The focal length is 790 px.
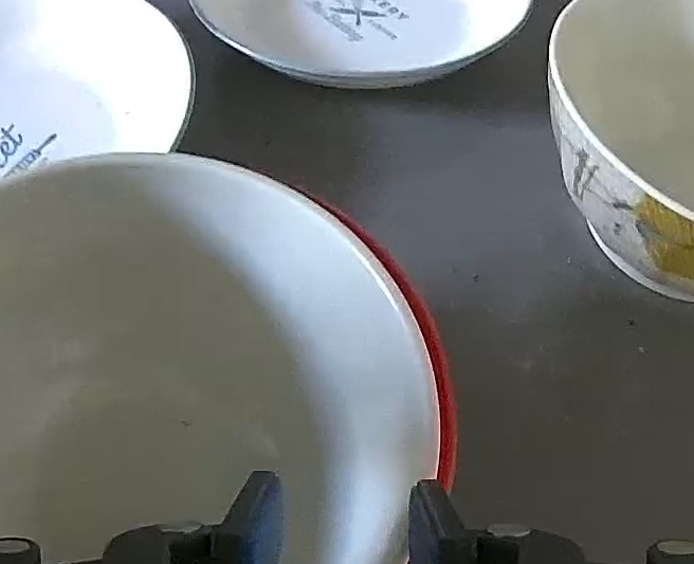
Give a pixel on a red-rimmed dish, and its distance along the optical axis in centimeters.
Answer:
(424, 346), 17.3 centimeters

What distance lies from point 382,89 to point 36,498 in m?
0.257

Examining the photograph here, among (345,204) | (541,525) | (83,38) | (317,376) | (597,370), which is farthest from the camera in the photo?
(83,38)

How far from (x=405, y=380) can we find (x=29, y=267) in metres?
0.103

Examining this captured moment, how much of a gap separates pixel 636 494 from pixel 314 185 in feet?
0.604

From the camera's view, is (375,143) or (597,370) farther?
(375,143)

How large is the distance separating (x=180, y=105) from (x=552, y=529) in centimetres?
21.9

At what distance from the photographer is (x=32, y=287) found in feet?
0.649

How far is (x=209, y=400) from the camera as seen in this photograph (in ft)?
0.691

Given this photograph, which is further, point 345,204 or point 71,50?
point 71,50

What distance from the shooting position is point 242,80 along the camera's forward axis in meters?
0.379

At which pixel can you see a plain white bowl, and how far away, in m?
[133,367], 0.212 m

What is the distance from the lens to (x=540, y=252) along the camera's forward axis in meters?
0.322

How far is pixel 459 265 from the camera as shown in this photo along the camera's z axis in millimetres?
318

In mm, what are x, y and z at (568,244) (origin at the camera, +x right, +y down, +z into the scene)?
(94, -16, 326)

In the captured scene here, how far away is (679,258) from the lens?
0.845 ft

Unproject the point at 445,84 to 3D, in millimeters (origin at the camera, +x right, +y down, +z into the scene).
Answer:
(49, -98, 380)

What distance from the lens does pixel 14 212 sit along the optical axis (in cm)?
18.9

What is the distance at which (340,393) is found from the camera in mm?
188
